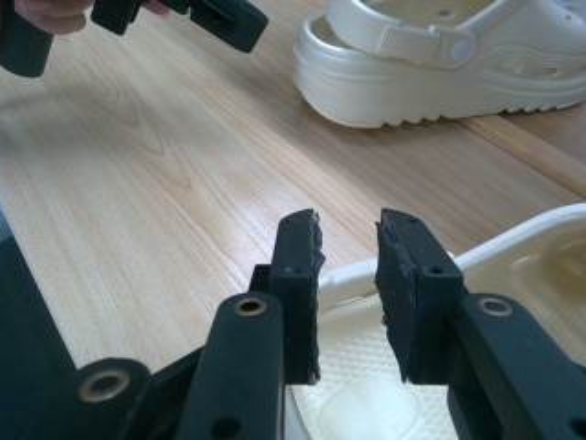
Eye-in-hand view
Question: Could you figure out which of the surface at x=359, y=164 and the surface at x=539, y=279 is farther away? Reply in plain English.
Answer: Of the surface at x=359, y=164 and the surface at x=539, y=279, the one with the larger depth is the surface at x=359, y=164.

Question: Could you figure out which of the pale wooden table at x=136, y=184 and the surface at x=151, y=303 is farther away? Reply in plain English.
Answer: Of the pale wooden table at x=136, y=184 and the surface at x=151, y=303, the one with the larger depth is the pale wooden table at x=136, y=184.

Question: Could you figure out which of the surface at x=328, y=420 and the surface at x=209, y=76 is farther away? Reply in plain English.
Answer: Of the surface at x=328, y=420 and the surface at x=209, y=76, the one with the larger depth is the surface at x=209, y=76.

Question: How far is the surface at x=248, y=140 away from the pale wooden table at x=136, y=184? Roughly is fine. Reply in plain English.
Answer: The distance separating the surface at x=248, y=140 and the pale wooden table at x=136, y=184 is roughly 0.08 metres.

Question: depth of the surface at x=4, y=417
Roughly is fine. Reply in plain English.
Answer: The depth of the surface at x=4, y=417 is 0.23 metres.

